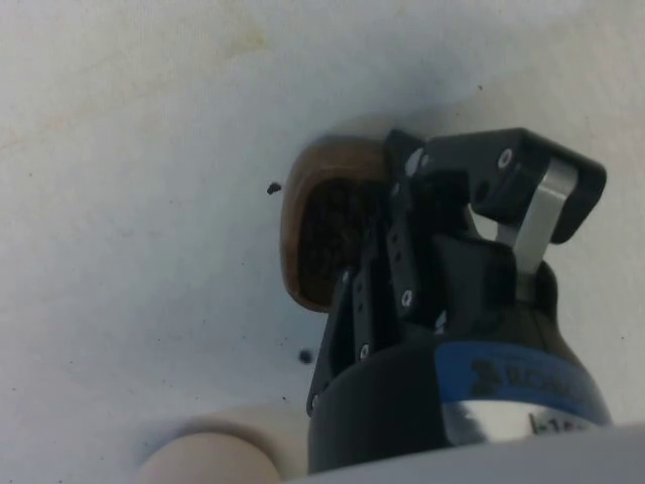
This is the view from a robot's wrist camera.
Query: Which one's further back, pixel (247,210) or pixel (299,424)?
Result: pixel (299,424)
Query: i need the depth for pixel (229,398)
Answer in cm.
Result: 41.2 centimeters
Query: What depth does the camera see pixel (197,262) at, in cm?
Result: 32.2 centimeters
Query: How much more remote from the camera is pixel (277,368) than pixel (133,205), in cm?
Result: 8.8 centimeters
Query: Tell me the distance from the viewpoint to pixel (171,416). Answer in cm.
Result: 43.4 centimeters
Query: From pixel (247,210), how far is pixel (171,416), in cm?
Result: 20.7 centimeters
